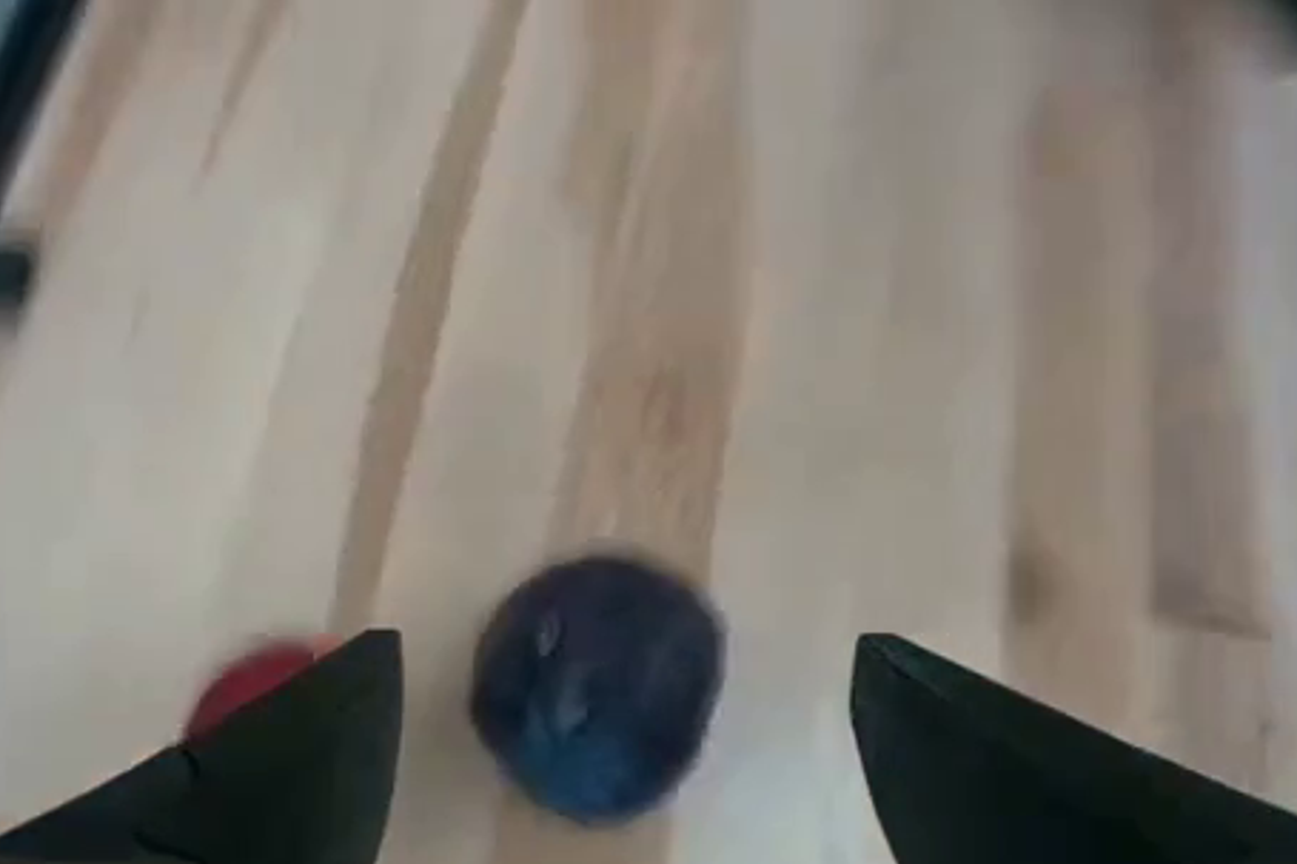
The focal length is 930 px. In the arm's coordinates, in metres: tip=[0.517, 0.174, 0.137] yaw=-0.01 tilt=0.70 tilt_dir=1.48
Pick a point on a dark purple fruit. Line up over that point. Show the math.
Dark purple fruit: pixel (600, 688)
Going straight down, the gripper lands at: (560, 747)
Offset right in the image ≈ 0.009 m
Offset up in the image ≈ 0.012 m
Image right, in the arm's axes = (cos(yaw), sin(yaw)) = (cos(-0.01), sin(-0.01)) = (1.000, -0.010)
Image up, in the arm's axes = (-sin(yaw), cos(yaw)) = (0.010, 1.000)
Move = offset right × image right + offset up × image up = 0.009 × (1.000, -0.010) + 0.012 × (0.010, 1.000) = (0.009, 0.012) m
Target = tip + move = (0.517, 0.174) + (0.009, 0.012) = (0.526, 0.186) m
Length of the move = √(0.009² + 0.012²) = 0.015 m
Lined up already (within 0.02 m)? 0.015 < 0.02, so yes
